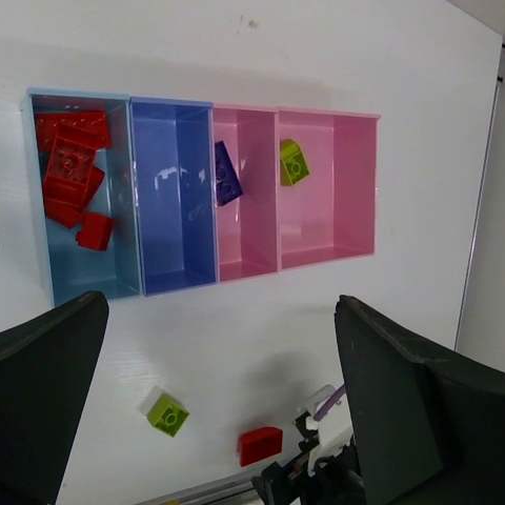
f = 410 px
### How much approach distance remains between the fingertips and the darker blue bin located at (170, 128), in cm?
roughly 28.7 centimeters

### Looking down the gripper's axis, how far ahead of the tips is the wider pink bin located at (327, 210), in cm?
roughly 31.7 centimeters

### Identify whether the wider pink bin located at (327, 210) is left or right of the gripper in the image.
right

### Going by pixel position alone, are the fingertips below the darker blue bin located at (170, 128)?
yes

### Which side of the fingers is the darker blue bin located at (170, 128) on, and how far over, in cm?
left 6.0 centimeters

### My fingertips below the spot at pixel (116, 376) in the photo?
no

